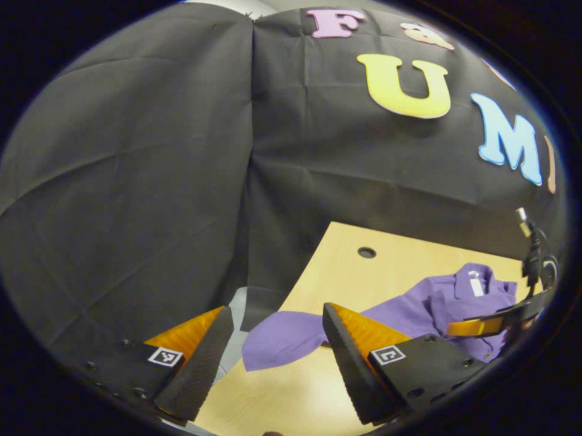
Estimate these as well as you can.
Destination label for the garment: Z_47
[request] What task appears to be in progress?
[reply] Handling or folding a garment
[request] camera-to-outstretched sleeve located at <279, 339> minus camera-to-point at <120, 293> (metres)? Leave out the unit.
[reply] -0.088
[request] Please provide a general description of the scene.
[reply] A purple garment lies on a light wooden table in front of a black fabric backdrop decorated with colourful letters. The two jaws of a gripper, with orange sections and small printed markers, appear in the foreground. Part of another device with orange and black components and cables is visible at the right.
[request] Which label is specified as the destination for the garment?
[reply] Z_47
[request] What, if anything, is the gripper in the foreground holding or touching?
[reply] The foreground gripper's jaws are open and do not appear to be holding anything, although the purple fabric lies between and behind them.
